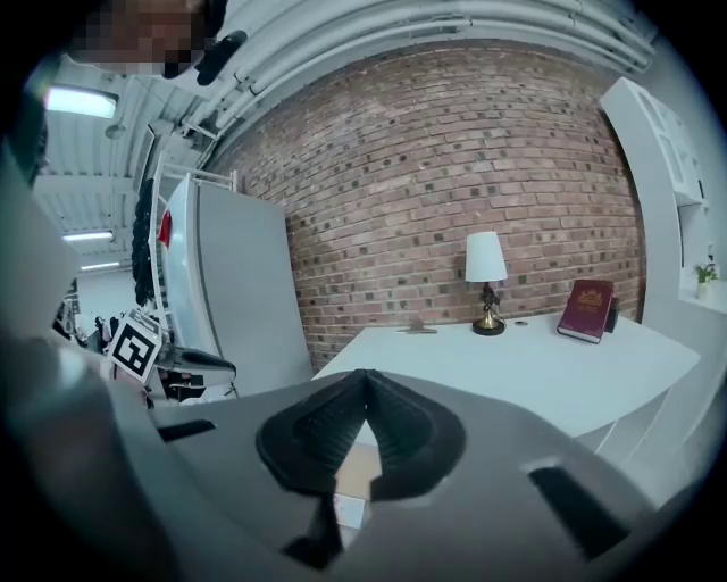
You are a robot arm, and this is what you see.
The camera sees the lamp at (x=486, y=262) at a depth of 0.517 m.
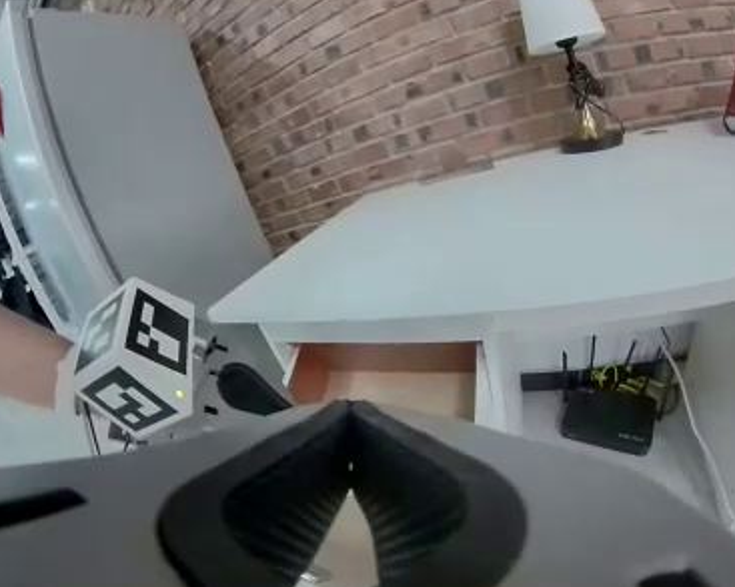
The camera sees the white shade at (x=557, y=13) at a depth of 0.342 m.
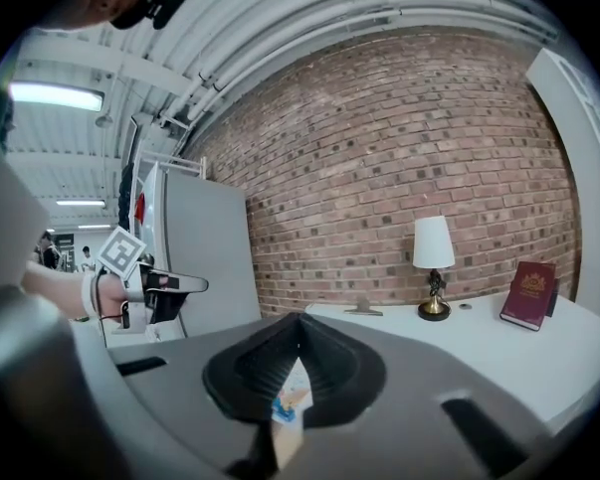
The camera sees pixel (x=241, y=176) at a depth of 1.055 m.
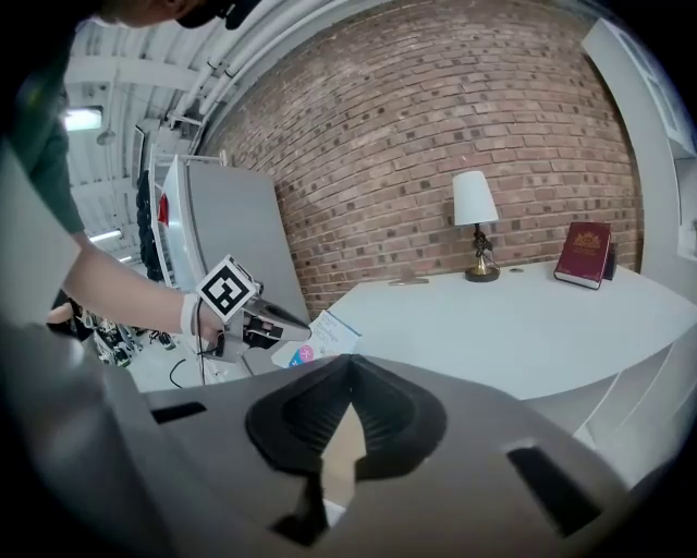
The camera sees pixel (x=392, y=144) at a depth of 0.616 m.
